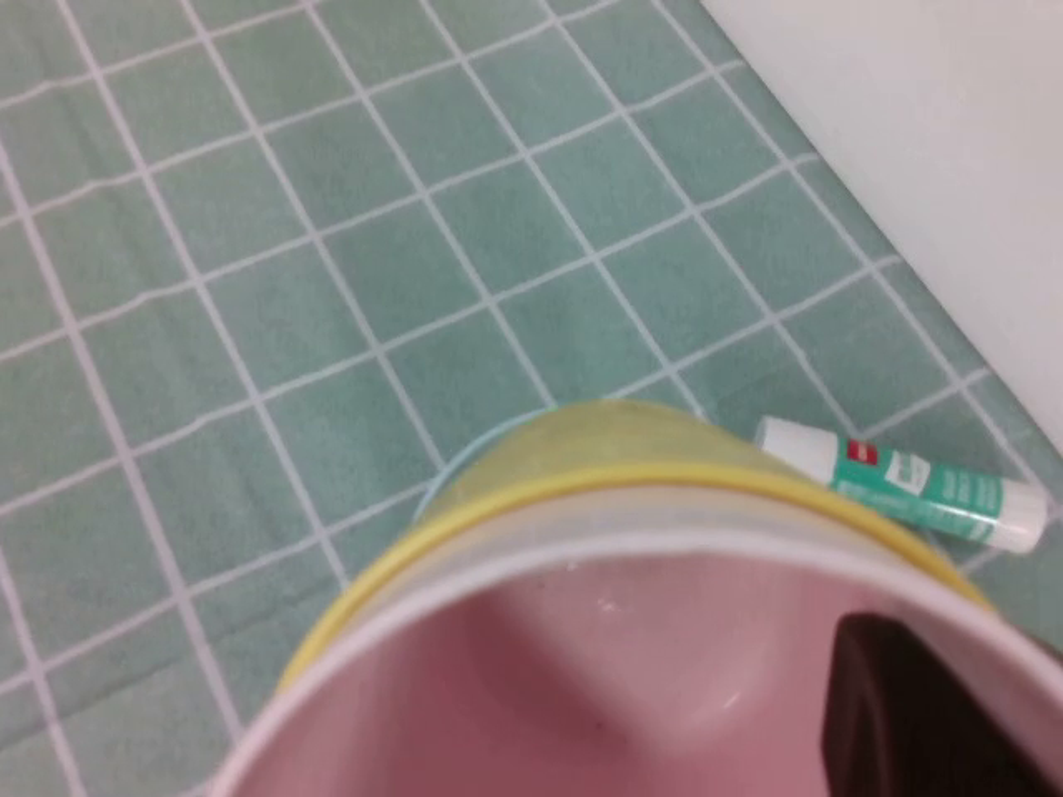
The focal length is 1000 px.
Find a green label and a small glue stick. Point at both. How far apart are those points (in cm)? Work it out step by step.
Green label: at (947, 498), depth ~ 30.2 cm
Small glue stick: at (1002, 513), depth ~ 30.2 cm
Difference across the image ~ 1.7 cm
Depth difference = 30.2 - 30.2 = 0.0 cm
Straight-line distance = sqrt(difference across the image**2 + depth difference**2) = sqrt(1.7**2 + 0.0**2) = 1.7 cm
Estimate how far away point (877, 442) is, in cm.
32.9
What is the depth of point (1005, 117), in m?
0.306
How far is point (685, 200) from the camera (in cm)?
36.9
